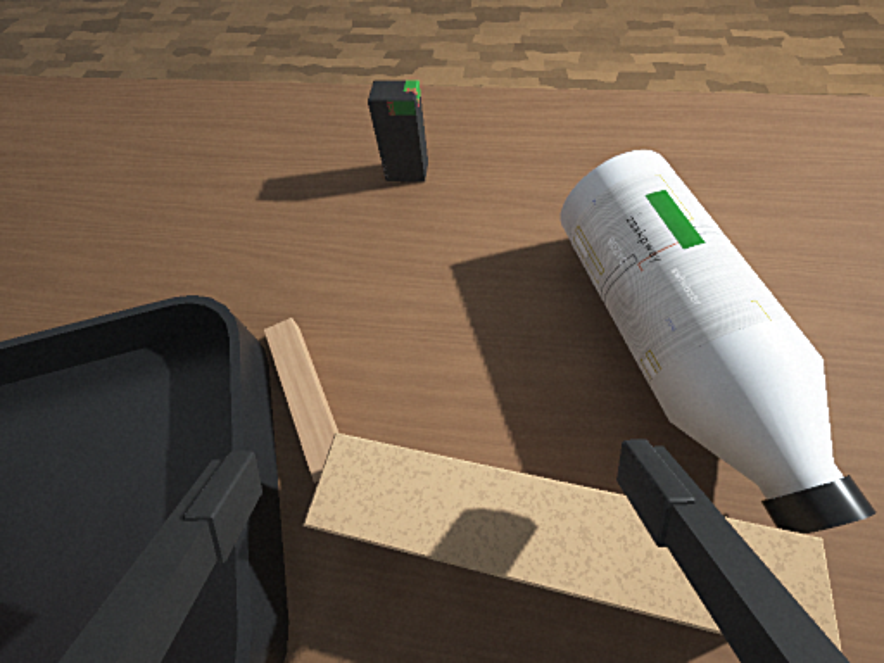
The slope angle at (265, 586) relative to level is 90°.
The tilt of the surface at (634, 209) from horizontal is 26°.
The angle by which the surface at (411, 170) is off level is 90°.
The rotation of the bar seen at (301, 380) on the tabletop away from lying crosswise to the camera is 64°.
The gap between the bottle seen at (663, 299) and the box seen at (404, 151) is 10.1 centimeters.
